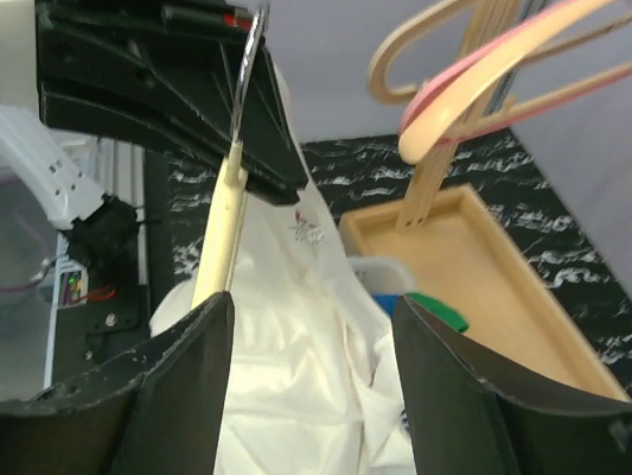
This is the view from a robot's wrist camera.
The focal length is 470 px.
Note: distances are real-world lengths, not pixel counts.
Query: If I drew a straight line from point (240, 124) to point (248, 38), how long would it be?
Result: Estimated: 4.7 cm.
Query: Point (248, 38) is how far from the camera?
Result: Depth: 22.1 cm.
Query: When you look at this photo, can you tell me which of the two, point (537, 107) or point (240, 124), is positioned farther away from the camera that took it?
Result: Point (537, 107) is the more distant one.
